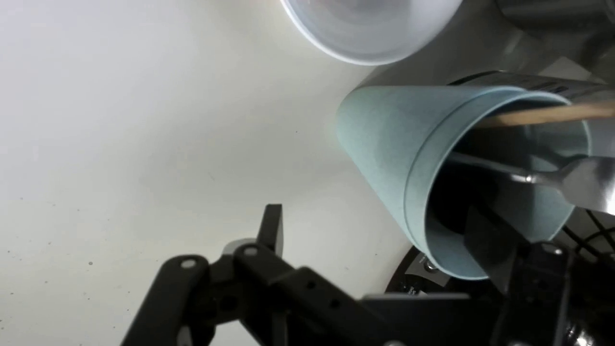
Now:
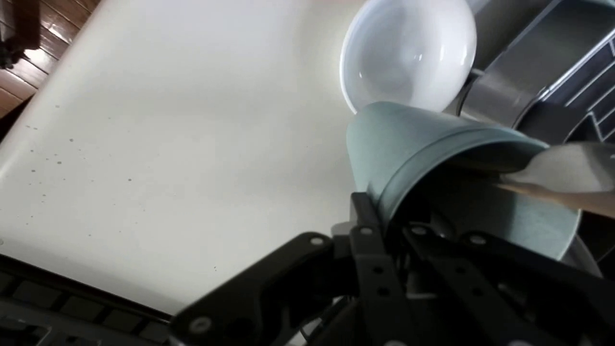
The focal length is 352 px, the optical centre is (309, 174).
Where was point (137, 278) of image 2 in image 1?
out of view
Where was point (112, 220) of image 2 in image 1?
[98, 317]
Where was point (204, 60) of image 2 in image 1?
[99, 72]
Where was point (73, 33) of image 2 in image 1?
hidden
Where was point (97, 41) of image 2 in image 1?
out of view
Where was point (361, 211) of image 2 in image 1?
on the gripper
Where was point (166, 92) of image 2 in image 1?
[73, 136]
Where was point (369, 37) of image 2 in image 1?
out of view
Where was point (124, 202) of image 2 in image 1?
[99, 291]
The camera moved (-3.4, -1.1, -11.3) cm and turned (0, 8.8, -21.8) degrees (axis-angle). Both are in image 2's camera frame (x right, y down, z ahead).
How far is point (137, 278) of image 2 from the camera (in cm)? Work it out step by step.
In image 1: out of view, so can't triangulate
Depth ≈ 40.2 cm
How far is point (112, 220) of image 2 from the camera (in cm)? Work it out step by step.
In image 1: (98, 317)
Lens distortion: small
Without the rotation = (98, 317) rotated by (0, -8.8, 21.8) degrees = (-28, 224)
Disparity in x = -28 - 112 = -140 px
Pixels from centre = -28 - 309 = -337 px
Depth = (focal length · move right - pixels from centre · move ahead) / disparity = (352 · (-3.4) - (-337) · (-11.3)) / (-140) = (-1196.8 - 3808.1) / (-140) = -5004.9 / (-140) = 35.7 cm
